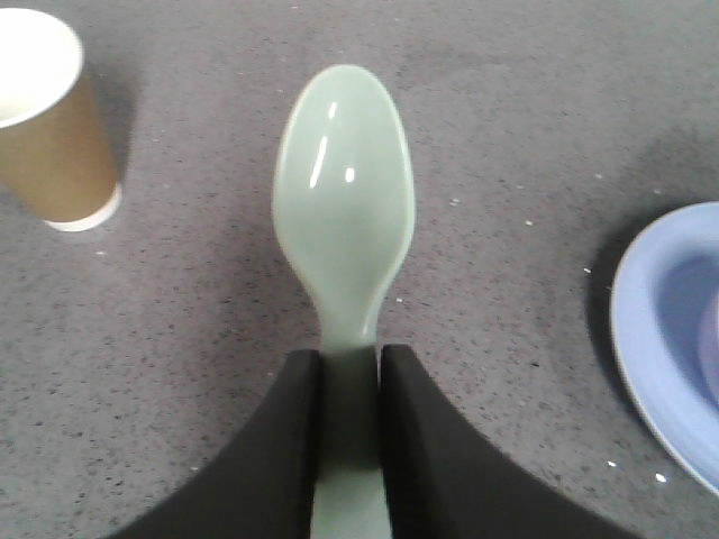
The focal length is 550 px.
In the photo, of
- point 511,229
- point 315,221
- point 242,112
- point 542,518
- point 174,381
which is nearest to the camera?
point 542,518

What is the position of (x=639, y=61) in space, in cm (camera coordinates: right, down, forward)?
(27.3, -17.1, 52.0)

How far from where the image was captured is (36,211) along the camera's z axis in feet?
1.234

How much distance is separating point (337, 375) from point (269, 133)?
0.368 metres

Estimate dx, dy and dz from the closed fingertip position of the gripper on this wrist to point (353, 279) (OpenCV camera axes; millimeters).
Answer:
(1, -22, 10)

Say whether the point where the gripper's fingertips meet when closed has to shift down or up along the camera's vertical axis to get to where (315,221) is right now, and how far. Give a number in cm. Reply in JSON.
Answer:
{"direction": "up", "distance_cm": 3.6}

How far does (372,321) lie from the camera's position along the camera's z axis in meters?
0.125

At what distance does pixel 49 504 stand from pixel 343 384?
0.945ft

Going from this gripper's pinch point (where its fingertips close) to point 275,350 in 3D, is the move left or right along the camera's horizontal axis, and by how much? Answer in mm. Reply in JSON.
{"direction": "left", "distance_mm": 48}

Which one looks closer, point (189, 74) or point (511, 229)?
point (511, 229)

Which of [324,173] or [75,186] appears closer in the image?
[324,173]

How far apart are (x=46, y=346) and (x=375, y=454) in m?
0.321

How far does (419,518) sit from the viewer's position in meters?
0.072

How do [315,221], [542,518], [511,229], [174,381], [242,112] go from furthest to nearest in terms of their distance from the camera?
1. [242,112]
2. [511,229]
3. [174,381]
4. [315,221]
5. [542,518]

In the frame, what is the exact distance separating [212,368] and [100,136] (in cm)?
16.6

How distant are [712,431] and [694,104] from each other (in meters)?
0.295

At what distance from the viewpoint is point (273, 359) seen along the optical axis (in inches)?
14.32

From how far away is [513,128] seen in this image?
18.61 inches

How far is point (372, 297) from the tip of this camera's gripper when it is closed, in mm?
20

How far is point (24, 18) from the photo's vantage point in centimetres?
33.0

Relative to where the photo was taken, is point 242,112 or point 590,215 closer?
point 590,215

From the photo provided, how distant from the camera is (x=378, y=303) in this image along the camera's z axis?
0.128 meters

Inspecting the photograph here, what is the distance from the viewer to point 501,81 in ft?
1.637

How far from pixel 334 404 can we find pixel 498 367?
284mm

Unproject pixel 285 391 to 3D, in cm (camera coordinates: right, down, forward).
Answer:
(-1.1, 2.5, 9.5)

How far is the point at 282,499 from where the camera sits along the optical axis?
6.6cm

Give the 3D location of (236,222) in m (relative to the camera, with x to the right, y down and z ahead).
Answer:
(-0.083, -0.016, 0.413)
